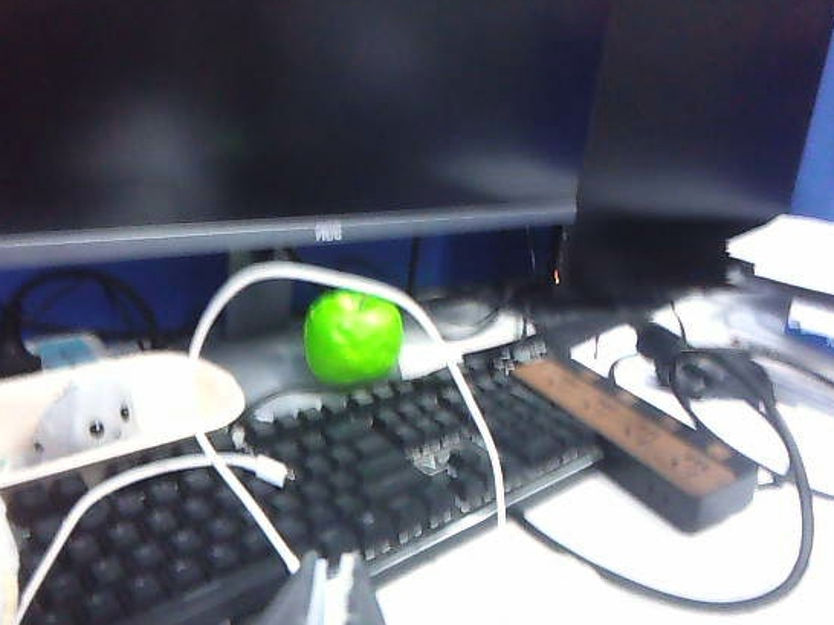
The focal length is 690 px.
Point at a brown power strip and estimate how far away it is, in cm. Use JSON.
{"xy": [678, 468], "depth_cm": 47.1}
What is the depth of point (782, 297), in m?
0.746
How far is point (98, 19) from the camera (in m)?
0.395
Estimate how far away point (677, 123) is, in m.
0.739
